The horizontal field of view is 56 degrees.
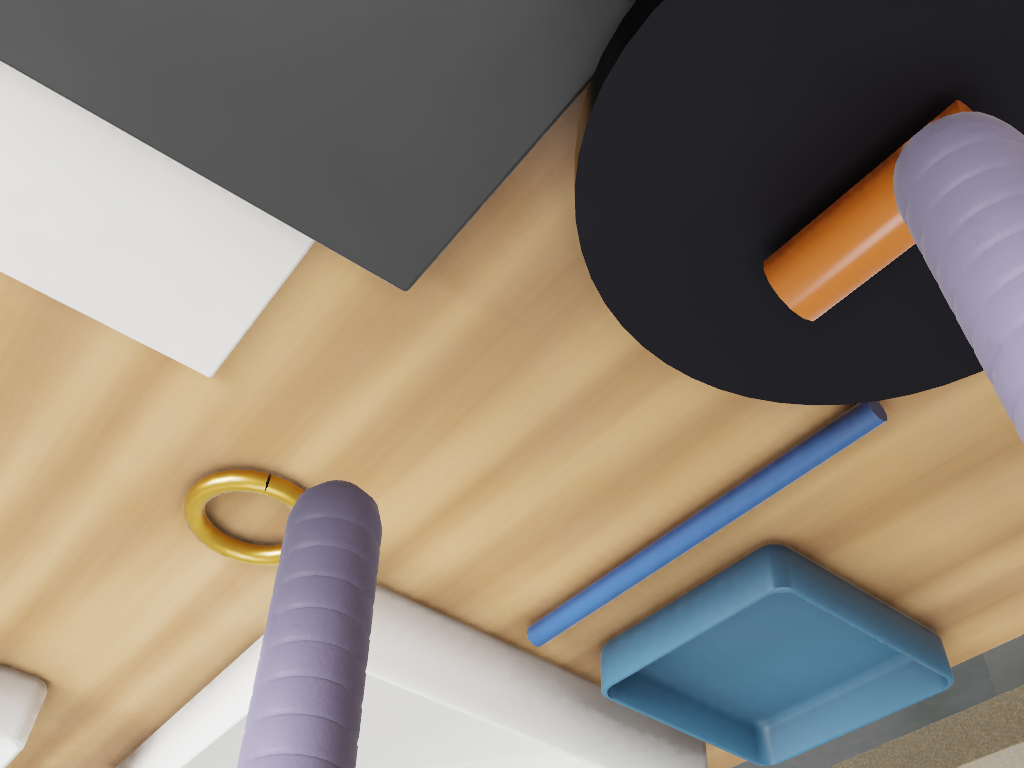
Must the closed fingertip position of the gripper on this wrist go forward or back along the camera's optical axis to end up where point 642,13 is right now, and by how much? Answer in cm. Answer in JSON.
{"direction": "forward", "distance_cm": 12.1}

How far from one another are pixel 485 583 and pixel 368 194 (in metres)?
0.241

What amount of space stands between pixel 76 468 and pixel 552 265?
246 mm

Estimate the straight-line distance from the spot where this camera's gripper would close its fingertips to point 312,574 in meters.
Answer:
0.064

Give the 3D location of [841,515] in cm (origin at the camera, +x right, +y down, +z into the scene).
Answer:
(15.0, 6.0, 44.2)

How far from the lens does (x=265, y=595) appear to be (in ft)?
1.666

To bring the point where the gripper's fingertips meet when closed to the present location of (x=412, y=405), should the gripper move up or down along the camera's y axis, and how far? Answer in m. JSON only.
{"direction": "down", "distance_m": 0.034}

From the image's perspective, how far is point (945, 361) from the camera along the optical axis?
1.086ft

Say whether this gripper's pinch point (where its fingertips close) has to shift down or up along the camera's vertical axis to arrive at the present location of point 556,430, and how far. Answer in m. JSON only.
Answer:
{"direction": "down", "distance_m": 0.045}

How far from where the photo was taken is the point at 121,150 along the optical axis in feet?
1.065

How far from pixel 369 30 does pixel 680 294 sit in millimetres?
126

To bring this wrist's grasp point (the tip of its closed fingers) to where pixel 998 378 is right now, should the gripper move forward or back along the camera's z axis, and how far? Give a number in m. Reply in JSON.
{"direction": "back", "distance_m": 0.038}

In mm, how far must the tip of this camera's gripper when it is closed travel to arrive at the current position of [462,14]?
156

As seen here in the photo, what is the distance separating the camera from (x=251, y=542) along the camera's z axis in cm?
47.6

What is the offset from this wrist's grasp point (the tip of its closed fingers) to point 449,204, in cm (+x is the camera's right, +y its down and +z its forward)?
(-1.3, -3.3, 17.9)

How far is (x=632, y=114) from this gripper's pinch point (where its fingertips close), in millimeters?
150

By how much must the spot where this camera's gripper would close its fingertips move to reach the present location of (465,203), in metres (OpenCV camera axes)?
(-0.008, -0.034, 0.179)

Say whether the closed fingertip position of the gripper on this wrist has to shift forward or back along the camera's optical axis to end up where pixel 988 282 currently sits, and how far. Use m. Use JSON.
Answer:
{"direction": "back", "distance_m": 0.034}

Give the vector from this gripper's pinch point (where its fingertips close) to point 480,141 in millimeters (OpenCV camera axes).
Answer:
(-3, -50, 163)

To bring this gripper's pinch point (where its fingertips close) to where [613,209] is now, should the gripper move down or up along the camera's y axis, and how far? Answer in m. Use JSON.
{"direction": "up", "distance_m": 0.028}
